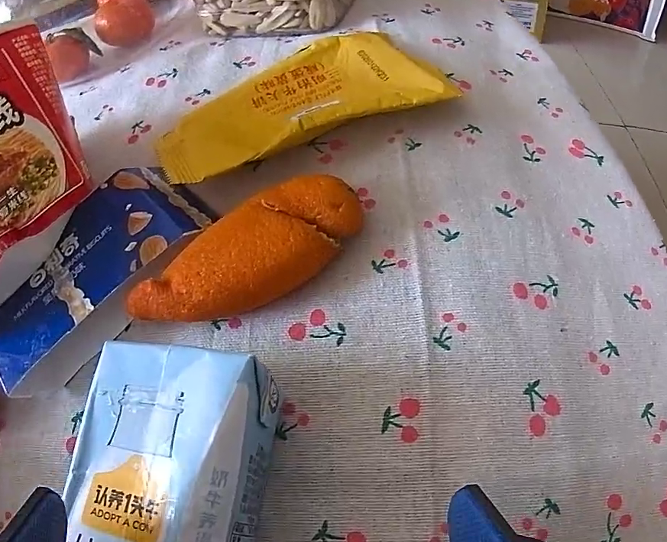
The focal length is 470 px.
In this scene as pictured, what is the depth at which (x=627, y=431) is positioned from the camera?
13.1 cm

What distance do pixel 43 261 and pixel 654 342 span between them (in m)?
0.235

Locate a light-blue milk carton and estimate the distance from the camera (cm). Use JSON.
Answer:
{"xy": [147, 528], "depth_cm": 9.6}

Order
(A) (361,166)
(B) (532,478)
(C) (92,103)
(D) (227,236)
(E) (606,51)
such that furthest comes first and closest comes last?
(E) (606,51)
(C) (92,103)
(A) (361,166)
(D) (227,236)
(B) (532,478)

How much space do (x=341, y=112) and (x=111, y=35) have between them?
176 mm

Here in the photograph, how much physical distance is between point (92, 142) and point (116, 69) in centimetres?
6.6

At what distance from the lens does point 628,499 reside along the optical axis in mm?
119

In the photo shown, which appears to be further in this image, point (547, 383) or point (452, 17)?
point (452, 17)

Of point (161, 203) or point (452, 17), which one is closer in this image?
point (161, 203)

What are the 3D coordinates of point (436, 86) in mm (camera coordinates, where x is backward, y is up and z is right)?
(-186, 78, 45)

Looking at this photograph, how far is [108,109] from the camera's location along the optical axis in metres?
0.236

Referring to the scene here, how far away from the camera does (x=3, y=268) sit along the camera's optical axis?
5.44 inches

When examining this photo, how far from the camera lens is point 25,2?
0.682 ft

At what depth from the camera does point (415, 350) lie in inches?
5.82

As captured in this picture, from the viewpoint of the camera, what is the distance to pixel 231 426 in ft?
0.357

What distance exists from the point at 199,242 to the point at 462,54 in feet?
0.570

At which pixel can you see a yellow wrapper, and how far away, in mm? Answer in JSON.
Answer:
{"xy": [305, 100], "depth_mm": 199}

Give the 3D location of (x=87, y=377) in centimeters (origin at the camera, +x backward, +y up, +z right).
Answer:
(-15.5, -3.7, -9.1)

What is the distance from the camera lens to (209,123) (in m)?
0.195

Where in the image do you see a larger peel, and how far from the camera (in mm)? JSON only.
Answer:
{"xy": [253, 254], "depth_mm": 150}
